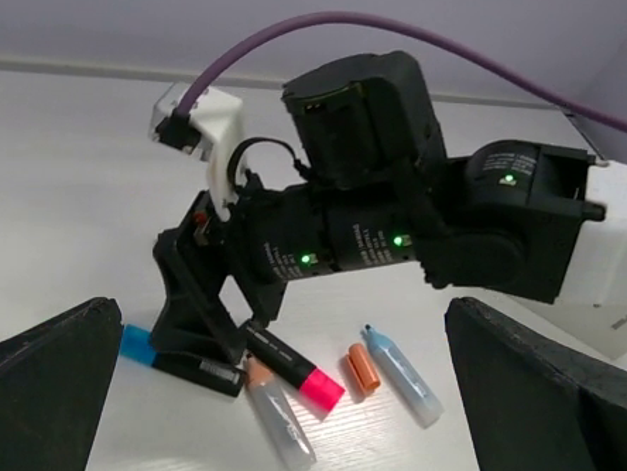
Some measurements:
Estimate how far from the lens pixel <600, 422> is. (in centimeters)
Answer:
7.4
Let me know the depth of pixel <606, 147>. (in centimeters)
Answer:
94.2
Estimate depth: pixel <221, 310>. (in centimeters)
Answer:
34.1
